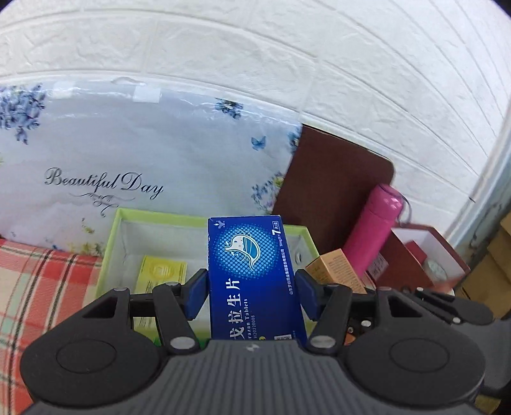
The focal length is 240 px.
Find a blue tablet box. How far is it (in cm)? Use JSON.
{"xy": [254, 303], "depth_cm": 13.3}
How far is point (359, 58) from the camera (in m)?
0.24
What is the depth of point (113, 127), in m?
0.22
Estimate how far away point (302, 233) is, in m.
0.37
